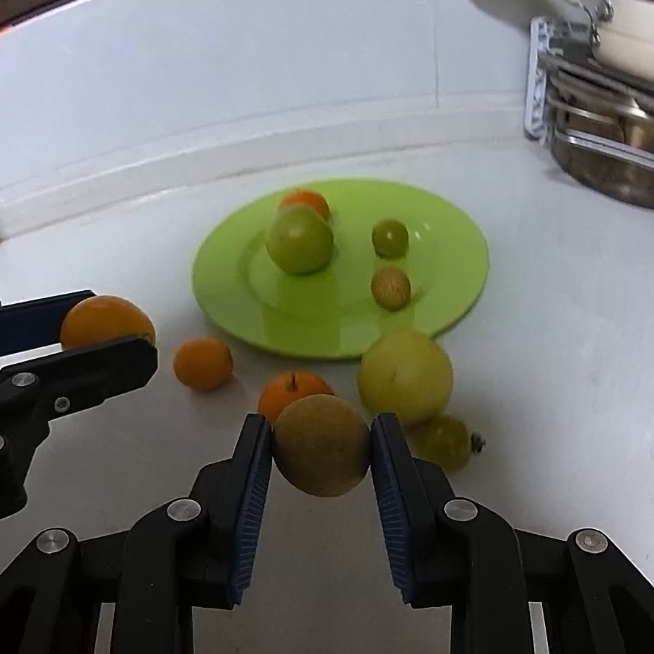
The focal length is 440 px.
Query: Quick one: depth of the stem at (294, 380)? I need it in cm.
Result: 21.8 cm from the camera.
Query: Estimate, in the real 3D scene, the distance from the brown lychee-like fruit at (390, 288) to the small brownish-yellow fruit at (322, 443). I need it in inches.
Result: Just about 7.2 in.
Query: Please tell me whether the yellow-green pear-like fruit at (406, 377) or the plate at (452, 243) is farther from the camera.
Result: Looks like the plate.
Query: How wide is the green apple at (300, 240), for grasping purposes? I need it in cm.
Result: About 5.2 cm across.
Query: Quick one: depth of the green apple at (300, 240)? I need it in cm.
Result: 30.4 cm.
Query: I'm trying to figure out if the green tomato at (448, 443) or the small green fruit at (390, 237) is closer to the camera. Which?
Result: The green tomato is closest.
